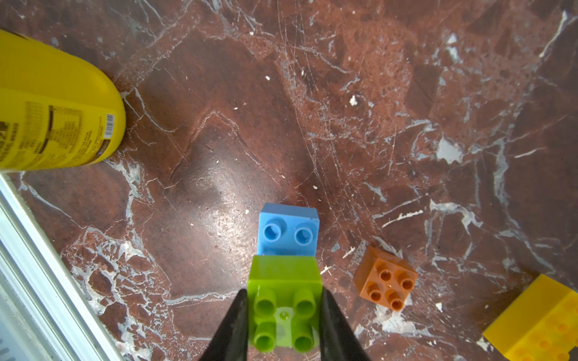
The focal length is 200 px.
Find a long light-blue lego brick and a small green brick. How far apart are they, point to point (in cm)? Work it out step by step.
Long light-blue lego brick: at (287, 236), depth ≈ 10.6 cm
Small green brick: at (284, 286), depth ≈ 8.6 cm
Gap in the image plane ≈ 1.5 cm
Depth gap = 10.6 - 8.6 = 2.0 cm
Straight-line distance = √(gap in the image plane² + depth gap²) = √(1.5² + 2.0²) = 2.5 cm
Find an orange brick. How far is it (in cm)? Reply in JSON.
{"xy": [384, 279], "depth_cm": 14.4}
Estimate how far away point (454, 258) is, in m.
0.161
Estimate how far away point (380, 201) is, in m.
0.158
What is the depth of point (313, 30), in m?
0.143
